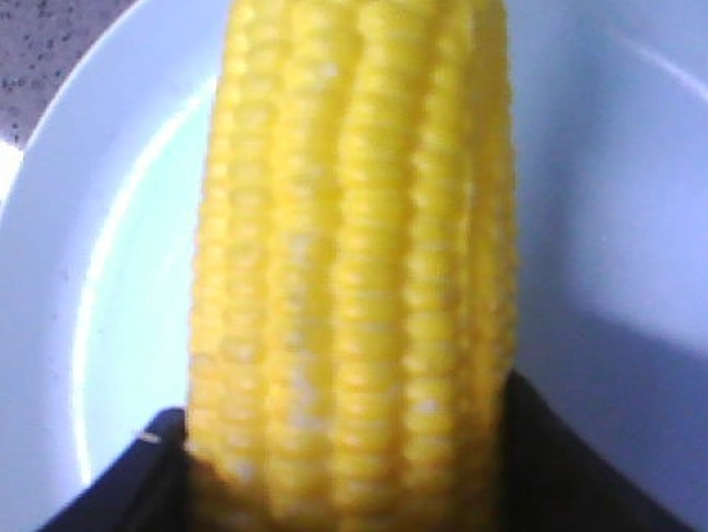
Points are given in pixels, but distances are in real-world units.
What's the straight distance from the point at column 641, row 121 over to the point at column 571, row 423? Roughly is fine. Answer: 54 mm
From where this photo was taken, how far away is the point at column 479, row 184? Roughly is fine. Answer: 105 mm
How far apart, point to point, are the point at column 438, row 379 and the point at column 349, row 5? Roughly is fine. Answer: 47 mm
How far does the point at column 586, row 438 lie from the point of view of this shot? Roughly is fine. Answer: 145 mm
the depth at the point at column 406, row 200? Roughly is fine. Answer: 99 mm
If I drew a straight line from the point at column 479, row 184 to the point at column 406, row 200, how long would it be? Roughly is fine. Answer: 12 mm
